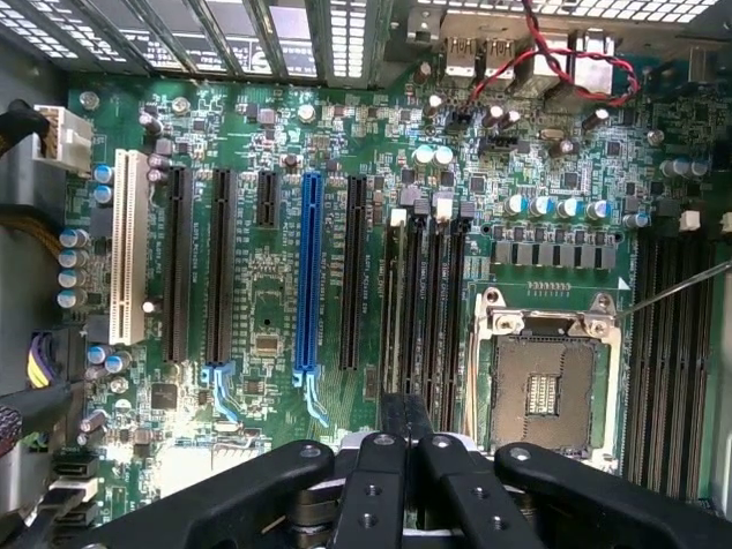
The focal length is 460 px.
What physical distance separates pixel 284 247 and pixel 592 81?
152 millimetres

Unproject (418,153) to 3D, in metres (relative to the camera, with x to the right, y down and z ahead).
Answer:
(0.024, -0.056, 0.212)

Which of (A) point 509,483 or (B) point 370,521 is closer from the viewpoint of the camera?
(B) point 370,521

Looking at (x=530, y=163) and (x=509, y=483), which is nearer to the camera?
(x=509, y=483)

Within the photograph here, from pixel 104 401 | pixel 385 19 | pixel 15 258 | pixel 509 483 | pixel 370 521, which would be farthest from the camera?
pixel 104 401

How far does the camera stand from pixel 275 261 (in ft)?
0.70

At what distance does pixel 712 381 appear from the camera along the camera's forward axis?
0.23 meters

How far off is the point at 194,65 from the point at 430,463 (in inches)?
7.56

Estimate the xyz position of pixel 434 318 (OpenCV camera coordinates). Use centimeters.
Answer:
(3.3, 2.1, 21.7)

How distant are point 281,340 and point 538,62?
0.17 m

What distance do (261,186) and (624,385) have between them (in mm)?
201

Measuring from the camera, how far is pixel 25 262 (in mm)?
193

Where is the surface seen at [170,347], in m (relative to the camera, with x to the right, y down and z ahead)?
(-0.088, 0.033, 0.204)

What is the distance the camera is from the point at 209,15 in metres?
0.16

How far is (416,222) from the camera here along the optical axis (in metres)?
0.21

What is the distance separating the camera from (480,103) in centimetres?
21.5

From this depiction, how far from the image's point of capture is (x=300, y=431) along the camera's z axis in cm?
21.7

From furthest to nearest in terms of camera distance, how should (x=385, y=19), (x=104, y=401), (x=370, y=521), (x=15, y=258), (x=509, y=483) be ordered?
(x=104, y=401)
(x=15, y=258)
(x=385, y=19)
(x=509, y=483)
(x=370, y=521)

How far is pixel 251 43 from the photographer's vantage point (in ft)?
0.69

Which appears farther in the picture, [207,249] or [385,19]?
[207,249]

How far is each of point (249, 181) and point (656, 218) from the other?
19.8cm

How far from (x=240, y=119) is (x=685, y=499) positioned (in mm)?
288

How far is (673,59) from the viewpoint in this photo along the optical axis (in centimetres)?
20.8
